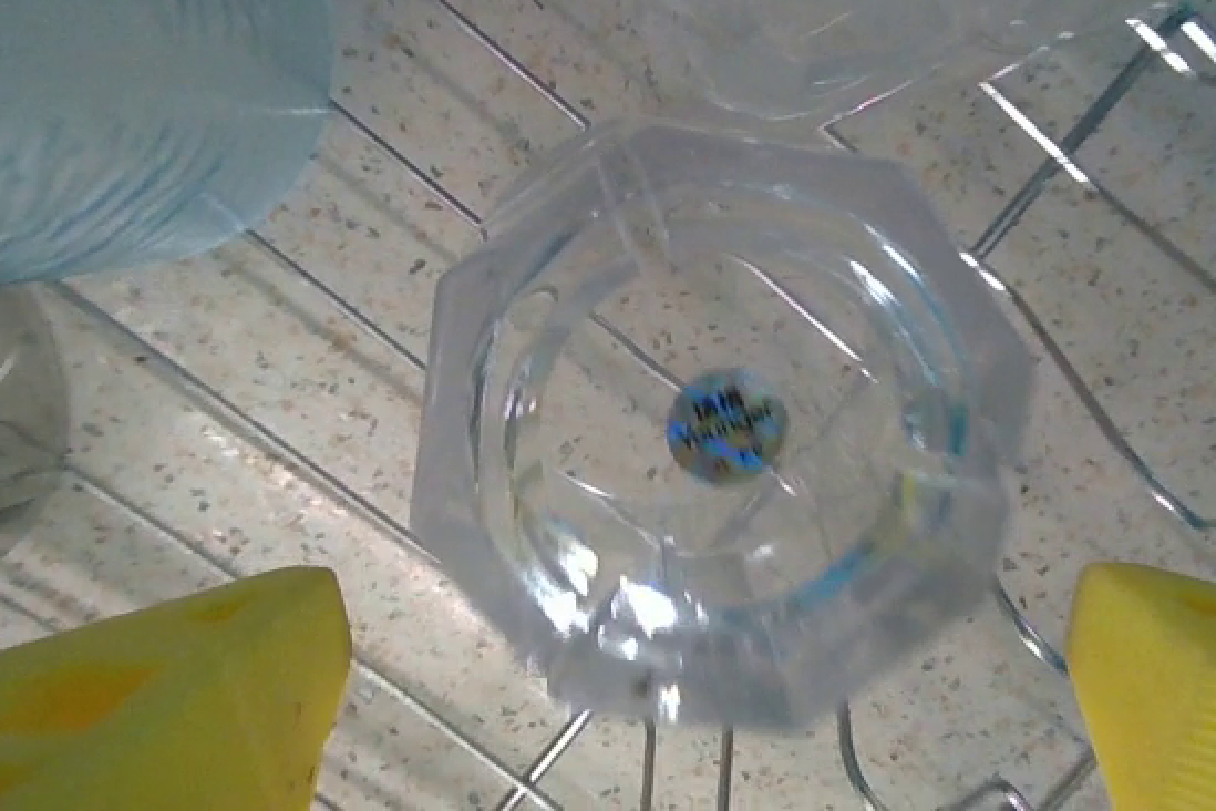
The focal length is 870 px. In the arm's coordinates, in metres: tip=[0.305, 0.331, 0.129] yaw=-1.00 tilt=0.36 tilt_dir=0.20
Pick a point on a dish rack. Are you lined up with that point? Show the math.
Dish rack: at (1170, 189)
Going straight down, the gripper lands at: (703, 598)
Offset right in the picture ≈ 0.135 m
Offset up in the picture ≈ 0.043 m
Picture right, in the arm's axes = (cos(yaw), sin(yaw)) = (cos(-1.00), sin(-1.00)) = (0.540, -0.841)
Picture up, in the arm's axes = (-sin(yaw), cos(yaw)) = (0.841, 0.540)
Move = offset right × picture right + offset up × picture up = 0.135 × (0.540, -0.841) + 0.043 × (0.841, 0.540) = (0.109, -0.090) m
Goal = tip + move = (0.305, 0.331) + (0.109, -0.090) = (0.414, 0.241) m
Distance to move = √(0.109² + (-0.090)²) = 0.141 m
Lined up (within 0.02 m)? 0.141 ≥ 0.02, so no
